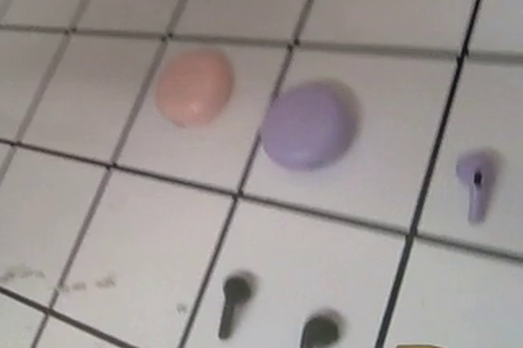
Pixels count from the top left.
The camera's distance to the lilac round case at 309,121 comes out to 34.1 centimetres.
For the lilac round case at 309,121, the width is 5.0 centimetres.
